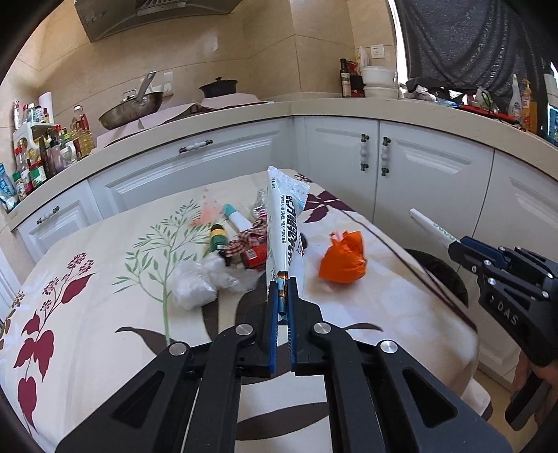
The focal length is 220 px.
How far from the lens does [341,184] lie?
2.439 feet

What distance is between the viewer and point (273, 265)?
0.407ft

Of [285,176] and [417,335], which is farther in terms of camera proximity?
[285,176]

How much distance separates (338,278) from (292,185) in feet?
0.289

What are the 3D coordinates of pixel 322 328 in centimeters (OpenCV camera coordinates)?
(1.6, 3.7, 7.7)

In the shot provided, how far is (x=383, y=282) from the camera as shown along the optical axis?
0.183 m

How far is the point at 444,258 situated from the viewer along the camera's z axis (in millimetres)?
488

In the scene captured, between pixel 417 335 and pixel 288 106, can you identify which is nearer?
pixel 417 335

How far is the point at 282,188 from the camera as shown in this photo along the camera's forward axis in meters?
0.164

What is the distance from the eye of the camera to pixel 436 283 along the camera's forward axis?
0.549 ft

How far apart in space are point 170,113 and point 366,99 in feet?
2.073

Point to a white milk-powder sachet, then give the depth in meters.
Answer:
(284,223), 0.139 meters

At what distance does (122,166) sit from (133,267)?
0.475m

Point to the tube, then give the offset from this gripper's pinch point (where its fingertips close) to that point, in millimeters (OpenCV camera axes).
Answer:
(432, 227), offset (148, -42, 42)

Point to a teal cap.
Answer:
(230,209)

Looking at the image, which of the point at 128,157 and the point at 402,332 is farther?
the point at 128,157

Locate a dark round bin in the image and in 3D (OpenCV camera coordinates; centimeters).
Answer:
(443,275), at (38.9, 9.9, 40.2)

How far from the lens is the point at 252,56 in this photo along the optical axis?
0.947 m

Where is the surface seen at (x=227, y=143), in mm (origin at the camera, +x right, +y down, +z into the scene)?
(-192, -319, 691)

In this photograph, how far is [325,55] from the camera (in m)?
0.776

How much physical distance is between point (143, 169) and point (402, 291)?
0.724 meters
